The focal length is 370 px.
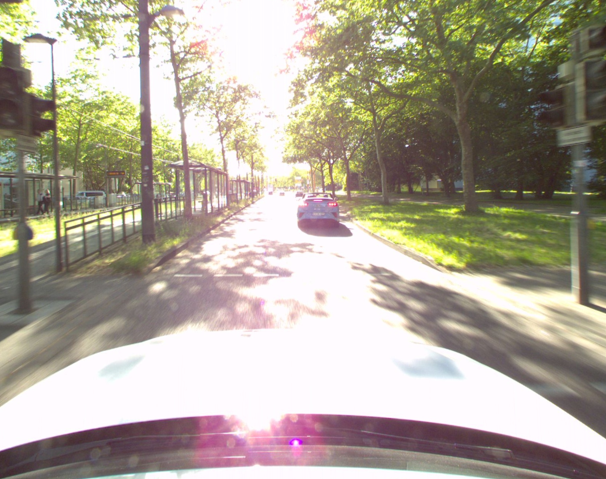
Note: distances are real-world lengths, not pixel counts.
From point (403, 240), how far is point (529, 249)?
9.05 feet

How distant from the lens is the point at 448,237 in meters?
10.3

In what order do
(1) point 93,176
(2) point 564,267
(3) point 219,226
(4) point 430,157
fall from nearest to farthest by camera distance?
(2) point 564,267 → (3) point 219,226 → (4) point 430,157 → (1) point 93,176

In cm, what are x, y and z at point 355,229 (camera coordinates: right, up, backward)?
(192, 44, -1475)

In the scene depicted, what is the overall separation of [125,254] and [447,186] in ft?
123

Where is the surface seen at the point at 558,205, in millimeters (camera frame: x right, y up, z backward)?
(14138, 2010, -22305)

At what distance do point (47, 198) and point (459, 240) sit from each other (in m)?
22.7

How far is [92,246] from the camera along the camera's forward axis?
29.8ft

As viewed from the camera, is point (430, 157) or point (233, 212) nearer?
point (233, 212)

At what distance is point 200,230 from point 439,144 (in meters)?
30.2

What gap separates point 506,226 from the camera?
39.0 ft

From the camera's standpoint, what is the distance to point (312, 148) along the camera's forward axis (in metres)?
43.7

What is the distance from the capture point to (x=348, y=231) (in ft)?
45.8

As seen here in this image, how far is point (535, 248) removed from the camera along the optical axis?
8.69 meters

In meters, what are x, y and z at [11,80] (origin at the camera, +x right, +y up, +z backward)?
(-3.67, 1.94, -4.06)

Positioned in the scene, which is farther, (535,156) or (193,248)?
(535,156)

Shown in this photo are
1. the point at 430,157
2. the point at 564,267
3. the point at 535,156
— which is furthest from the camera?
the point at 430,157

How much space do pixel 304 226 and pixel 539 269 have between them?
30.1 feet

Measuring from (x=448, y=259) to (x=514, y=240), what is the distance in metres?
3.19

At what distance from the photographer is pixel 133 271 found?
6.76 m

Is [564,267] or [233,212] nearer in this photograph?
[564,267]

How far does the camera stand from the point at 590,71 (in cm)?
463

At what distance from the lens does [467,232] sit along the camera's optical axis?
36.0 ft
